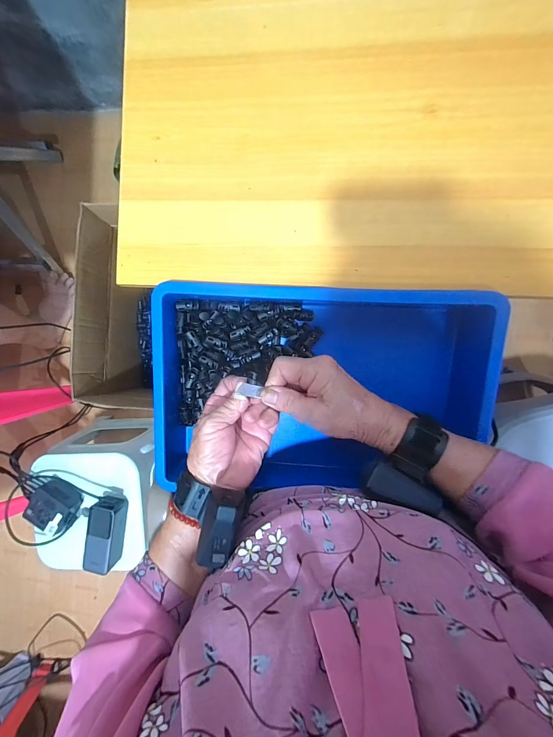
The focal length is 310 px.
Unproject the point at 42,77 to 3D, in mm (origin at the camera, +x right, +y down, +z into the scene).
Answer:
(-605, -749, 756)

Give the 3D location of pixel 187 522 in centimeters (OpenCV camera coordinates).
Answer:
(-9.0, 15.1, 30.0)

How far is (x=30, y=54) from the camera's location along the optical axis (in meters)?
0.70

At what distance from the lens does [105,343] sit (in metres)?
0.66

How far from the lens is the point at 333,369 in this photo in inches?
11.93

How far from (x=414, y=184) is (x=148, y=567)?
1.526 feet

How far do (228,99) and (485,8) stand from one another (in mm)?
269

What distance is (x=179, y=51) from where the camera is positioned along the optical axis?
1.097ft

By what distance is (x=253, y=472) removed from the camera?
323 millimetres

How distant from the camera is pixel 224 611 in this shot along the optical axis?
0.23m

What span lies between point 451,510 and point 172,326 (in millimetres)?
370

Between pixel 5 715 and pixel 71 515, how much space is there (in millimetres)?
826

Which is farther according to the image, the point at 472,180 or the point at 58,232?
the point at 58,232

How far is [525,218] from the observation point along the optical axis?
32.1 centimetres

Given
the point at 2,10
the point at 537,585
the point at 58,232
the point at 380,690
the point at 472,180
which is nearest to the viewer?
the point at 380,690

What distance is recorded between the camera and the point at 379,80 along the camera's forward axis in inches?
12.73

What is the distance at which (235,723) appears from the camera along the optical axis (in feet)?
0.57

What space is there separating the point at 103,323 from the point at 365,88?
0.60 m

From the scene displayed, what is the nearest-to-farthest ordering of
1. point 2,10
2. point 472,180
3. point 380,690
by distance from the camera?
point 380,690 → point 472,180 → point 2,10

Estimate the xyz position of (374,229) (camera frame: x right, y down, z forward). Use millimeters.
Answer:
(100, -144, 328)

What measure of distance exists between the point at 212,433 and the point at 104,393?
1.536ft

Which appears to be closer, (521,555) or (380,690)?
(380,690)

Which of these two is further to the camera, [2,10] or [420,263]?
[2,10]
